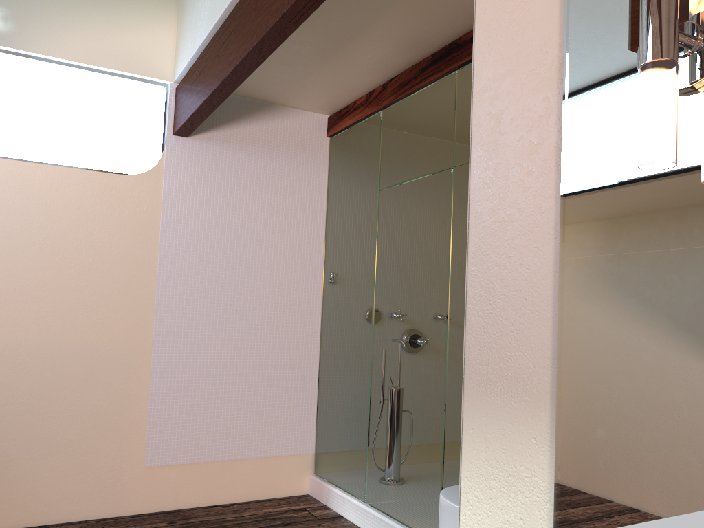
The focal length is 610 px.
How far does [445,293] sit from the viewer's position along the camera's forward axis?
287 cm

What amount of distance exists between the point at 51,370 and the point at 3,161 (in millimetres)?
1129

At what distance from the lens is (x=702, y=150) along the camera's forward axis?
732mm

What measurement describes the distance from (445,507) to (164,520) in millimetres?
2490

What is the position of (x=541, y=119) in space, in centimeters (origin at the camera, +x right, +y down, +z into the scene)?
(31, -27, 99)

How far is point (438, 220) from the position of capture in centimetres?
296

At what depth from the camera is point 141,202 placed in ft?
11.5

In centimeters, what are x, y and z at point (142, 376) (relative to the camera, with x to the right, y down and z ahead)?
(-120, 50, 349)

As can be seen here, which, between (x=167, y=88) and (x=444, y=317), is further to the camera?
(x=167, y=88)

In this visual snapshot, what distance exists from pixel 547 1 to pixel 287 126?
123 inches

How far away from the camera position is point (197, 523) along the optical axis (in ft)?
11.1

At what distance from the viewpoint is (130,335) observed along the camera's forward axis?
136 inches

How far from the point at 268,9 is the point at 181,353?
81.1 inches

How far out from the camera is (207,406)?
3.67 m

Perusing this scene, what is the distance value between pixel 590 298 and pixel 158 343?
120 inches

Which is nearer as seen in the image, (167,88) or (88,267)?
(88,267)

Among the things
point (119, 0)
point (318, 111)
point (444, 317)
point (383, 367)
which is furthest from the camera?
point (318, 111)

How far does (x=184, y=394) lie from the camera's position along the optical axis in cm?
360

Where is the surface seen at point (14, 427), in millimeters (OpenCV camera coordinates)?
(-1762, 726, 3182)

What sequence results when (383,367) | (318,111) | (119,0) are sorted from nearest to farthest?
(383,367), (119,0), (318,111)

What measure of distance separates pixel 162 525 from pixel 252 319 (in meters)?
1.27

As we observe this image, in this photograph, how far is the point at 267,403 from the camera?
385cm

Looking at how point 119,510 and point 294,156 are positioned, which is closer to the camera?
point 119,510
